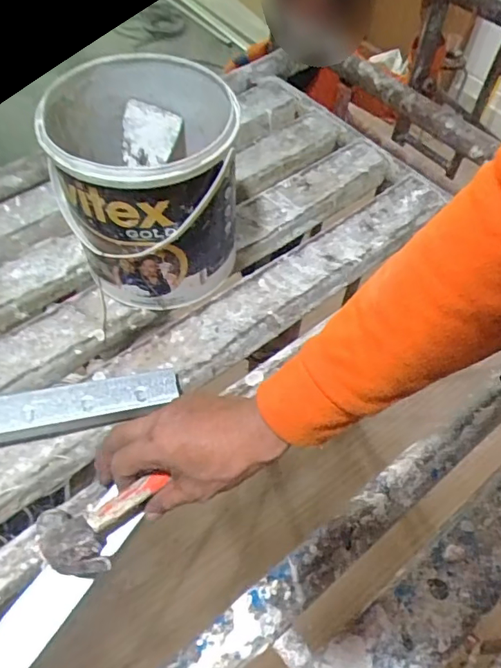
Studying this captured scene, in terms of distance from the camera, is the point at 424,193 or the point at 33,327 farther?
the point at 424,193

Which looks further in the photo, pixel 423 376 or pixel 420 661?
pixel 420 661

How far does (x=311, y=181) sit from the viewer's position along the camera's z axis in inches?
28.14

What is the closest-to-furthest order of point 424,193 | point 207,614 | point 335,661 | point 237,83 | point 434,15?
point 335,661 → point 424,193 → point 237,83 → point 434,15 → point 207,614

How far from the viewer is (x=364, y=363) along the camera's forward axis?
1.129ft

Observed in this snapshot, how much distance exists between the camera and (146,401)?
0.491m

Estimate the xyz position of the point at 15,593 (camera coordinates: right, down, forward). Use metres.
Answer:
(-0.195, 0.215, 0.424)

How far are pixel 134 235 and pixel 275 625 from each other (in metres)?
0.357

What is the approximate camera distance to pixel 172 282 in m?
0.544

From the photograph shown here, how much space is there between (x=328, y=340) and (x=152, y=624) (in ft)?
6.389

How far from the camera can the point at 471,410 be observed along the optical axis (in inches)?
20.31

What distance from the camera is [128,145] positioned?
1.833ft

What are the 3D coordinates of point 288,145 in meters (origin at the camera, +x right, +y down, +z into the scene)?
(0.057, -0.280, 0.760)

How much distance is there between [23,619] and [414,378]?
0.335m

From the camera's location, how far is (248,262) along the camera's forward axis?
2.152 feet

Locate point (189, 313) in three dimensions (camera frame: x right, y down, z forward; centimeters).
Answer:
(-6.9, -2.4, 58.1)

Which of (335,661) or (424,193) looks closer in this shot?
(335,661)

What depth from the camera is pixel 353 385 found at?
350mm

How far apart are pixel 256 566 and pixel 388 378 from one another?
1978 mm

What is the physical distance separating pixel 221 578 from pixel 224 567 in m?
0.042

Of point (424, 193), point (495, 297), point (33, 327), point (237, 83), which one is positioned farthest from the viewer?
point (237, 83)

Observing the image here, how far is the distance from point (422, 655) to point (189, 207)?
41.8 centimetres

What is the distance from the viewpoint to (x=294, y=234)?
684mm
